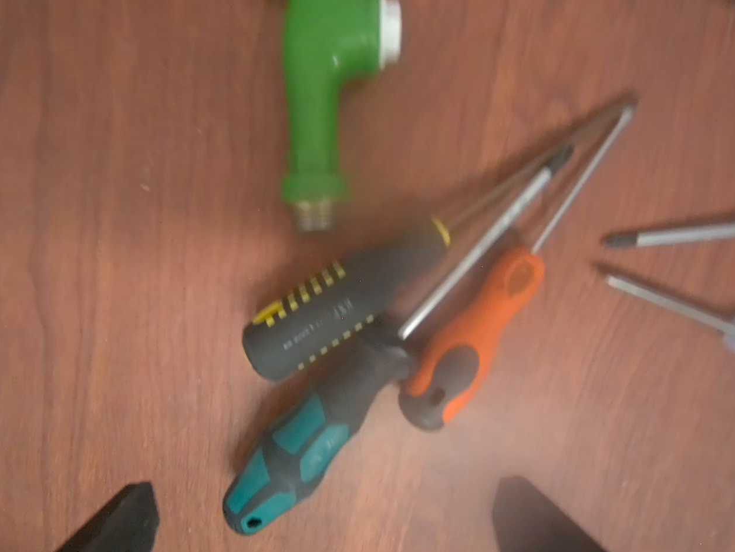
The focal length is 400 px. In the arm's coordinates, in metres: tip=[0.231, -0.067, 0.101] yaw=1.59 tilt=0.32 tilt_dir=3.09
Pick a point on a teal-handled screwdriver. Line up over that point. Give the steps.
Teal-handled screwdriver: at (299, 445)
Going straight down, the gripper lands at: (326, 357)
Offset right in the picture: about -0.012 m
Offset up in the picture: about -0.030 m
Picture right, in the arm's axes = (cos(yaw), sin(yaw)) = (cos(1.59), sin(1.59)) = (-0.019, 1.000)
Picture up, in the arm's axes = (-sin(yaw), cos(yaw)) = (-1.000, -0.019)
Move = offset right * picture right + offset up * picture up = -0.012 * (-0.019, 1.000) + (-0.030) * (-1.000, -0.019) = (0.030, -0.011) m
Goal = tip + move = (0.231, -0.067) + (0.030, -0.011) = (0.261, -0.078) m
Distance to move = sqrt(0.030^2 + (-0.011)^2) = 0.032 m
Lined up already (within 0.02 m)? 0.032 >= 0.02, so no
